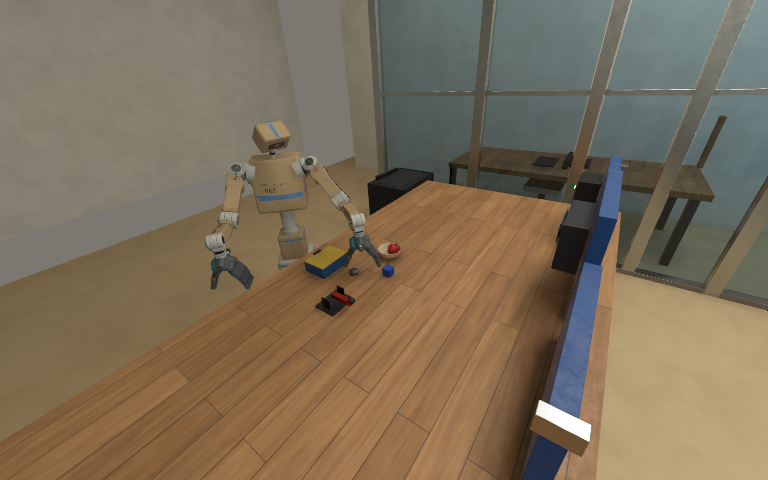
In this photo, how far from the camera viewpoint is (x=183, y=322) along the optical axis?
270.8 cm

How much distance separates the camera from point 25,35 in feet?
13.482

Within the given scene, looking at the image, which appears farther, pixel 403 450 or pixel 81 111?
pixel 81 111

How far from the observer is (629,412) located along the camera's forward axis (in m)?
1.827

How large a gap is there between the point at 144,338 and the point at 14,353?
3.384 feet

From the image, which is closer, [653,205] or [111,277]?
[653,205]

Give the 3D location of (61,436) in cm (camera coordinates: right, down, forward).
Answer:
(-114.6, 69.8, 106.7)

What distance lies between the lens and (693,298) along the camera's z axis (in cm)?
263.4

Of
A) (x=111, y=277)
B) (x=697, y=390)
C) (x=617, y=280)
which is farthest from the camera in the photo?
(x=111, y=277)

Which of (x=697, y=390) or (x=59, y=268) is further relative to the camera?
(x=59, y=268)

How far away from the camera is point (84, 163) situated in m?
4.893

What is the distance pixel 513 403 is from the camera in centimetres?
108.4

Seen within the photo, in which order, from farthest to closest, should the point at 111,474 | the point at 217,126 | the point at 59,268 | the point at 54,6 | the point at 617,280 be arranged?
the point at 217,126, the point at 54,6, the point at 59,268, the point at 617,280, the point at 111,474

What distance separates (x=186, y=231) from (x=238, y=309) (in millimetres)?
3463

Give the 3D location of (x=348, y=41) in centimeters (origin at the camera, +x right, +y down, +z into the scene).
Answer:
(-64.4, -360.0, 544.6)

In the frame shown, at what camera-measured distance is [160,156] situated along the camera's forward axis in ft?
18.724

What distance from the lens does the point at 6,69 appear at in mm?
4054

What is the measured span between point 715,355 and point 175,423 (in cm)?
328.6

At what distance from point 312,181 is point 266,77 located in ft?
10.103

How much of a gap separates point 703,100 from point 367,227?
8.591 ft

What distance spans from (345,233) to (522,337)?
4.581 ft

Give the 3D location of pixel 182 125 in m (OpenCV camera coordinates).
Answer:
(-3.939, -2.239, 5.871)

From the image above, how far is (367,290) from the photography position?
1681 millimetres
